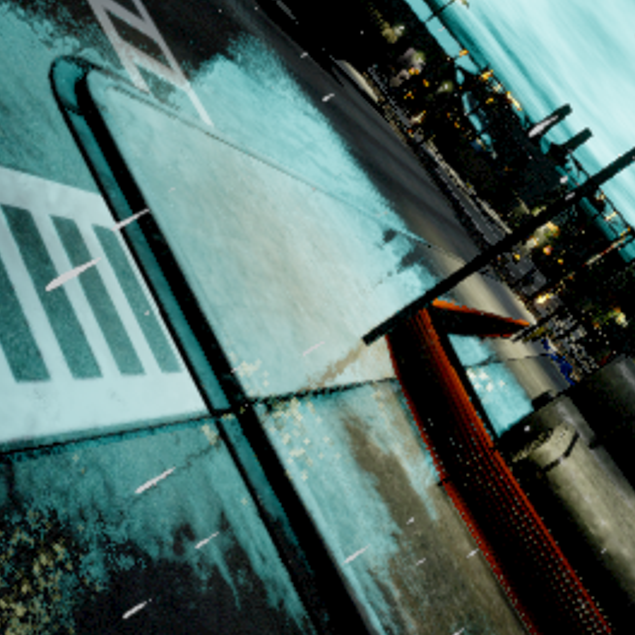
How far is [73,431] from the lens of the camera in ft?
21.4

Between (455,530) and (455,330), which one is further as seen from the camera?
(455,330)

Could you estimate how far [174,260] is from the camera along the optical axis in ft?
30.3

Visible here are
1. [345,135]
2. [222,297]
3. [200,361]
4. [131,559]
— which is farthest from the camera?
[345,135]

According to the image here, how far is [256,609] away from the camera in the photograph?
7.42 metres

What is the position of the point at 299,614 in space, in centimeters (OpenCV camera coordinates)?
(-17, 265, 800)

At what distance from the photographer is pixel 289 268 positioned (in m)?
13.0

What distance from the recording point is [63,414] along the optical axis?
21.4ft

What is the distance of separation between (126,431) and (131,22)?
10.0 meters

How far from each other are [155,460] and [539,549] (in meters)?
7.86

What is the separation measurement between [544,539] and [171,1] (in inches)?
575

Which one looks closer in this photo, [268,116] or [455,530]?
[455,530]

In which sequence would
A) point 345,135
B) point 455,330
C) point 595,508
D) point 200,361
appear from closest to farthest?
point 200,361 → point 595,508 → point 455,330 → point 345,135

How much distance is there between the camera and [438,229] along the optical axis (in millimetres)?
39555

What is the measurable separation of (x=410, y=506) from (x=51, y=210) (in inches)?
269

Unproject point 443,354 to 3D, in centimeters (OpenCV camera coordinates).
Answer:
(234, 55, 1478)

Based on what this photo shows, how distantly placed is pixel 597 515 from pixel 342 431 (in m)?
5.06

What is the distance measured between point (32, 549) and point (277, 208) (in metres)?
9.73

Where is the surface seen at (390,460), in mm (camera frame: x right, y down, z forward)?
(1108, 2017, 12431)

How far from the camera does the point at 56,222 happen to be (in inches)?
314

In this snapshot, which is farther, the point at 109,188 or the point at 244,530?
the point at 109,188

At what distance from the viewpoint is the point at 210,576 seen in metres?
7.10

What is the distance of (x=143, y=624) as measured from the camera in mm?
6115
